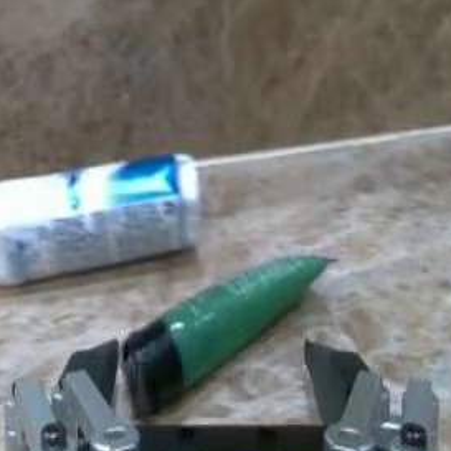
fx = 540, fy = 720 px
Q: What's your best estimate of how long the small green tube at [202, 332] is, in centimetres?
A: It's 9 centimeters long.
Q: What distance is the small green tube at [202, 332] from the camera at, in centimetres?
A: The small green tube at [202, 332] sits about 22 centimeters away.
